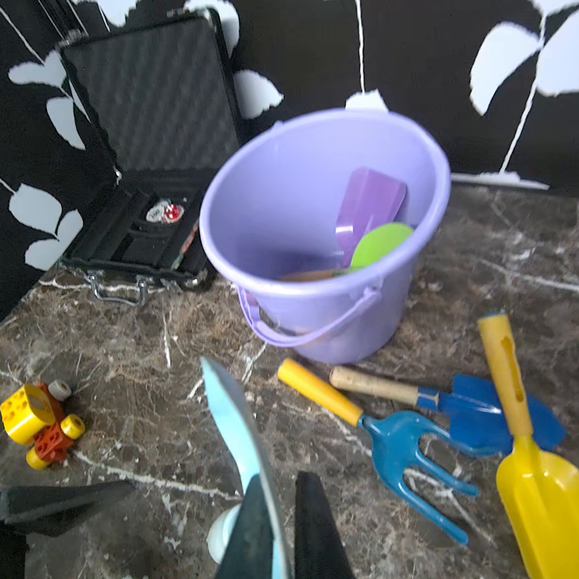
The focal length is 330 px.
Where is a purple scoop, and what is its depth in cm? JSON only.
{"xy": [374, 193], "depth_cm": 34.4}
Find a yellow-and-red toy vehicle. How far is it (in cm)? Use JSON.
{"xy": [37, 425], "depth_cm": 38.0}
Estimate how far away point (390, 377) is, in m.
0.362
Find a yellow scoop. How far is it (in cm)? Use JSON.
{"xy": [571, 549], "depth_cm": 25.1}
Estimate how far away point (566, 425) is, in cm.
30.1
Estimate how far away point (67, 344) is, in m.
0.509
